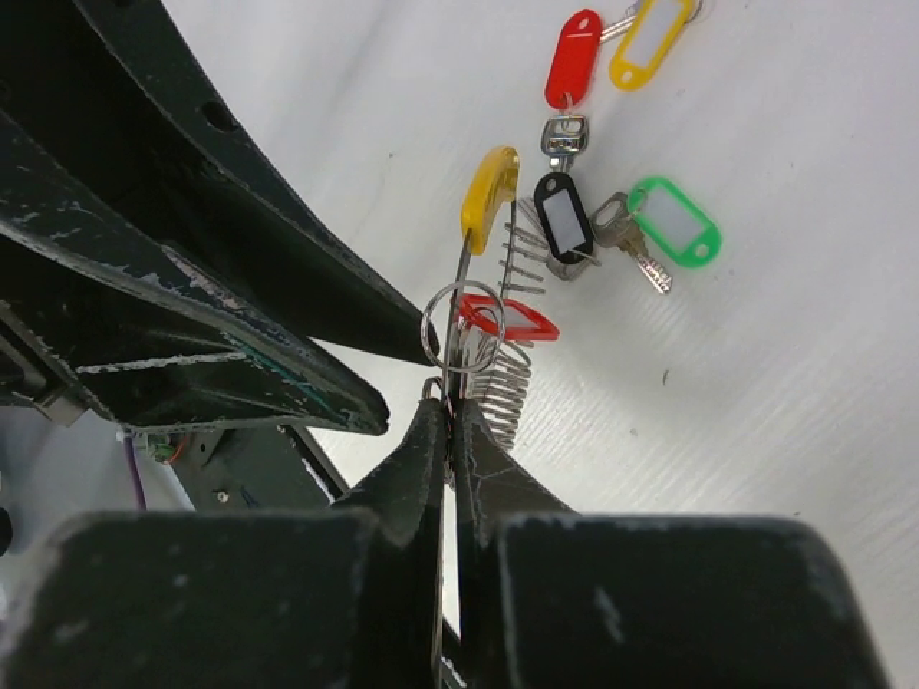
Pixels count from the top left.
Prompt: Which word, right or left, makes 'the red tag at column 579, row 39 is not to the ___ of the gripper' true from the camera's view?
Response: left

Prompt: Working up from the photo's lower edge, would the green-tagged key at column 665, row 214 be met sooner than the red tag at column 579, row 39?
Response: yes

Prompt: When packing items in order from the camera's right side to its left side, would the gripper be packed after the red tag at column 579, row 39?
Response: yes

